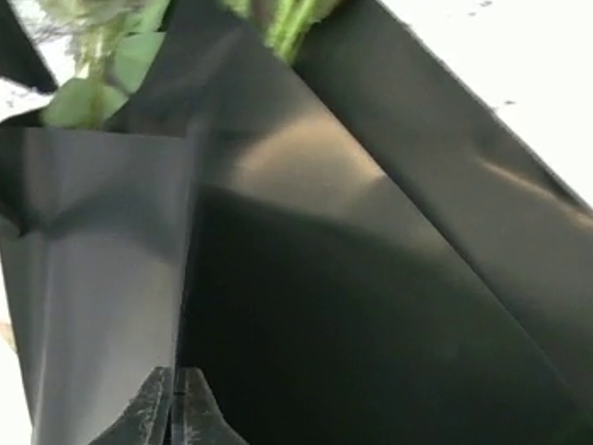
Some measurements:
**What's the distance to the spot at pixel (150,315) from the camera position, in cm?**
25.3

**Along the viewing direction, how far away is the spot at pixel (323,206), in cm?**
26.9

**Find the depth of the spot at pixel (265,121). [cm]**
28.2

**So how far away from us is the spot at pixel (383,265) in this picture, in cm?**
25.7

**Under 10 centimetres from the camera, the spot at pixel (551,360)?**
No

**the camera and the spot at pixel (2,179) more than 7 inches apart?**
Yes

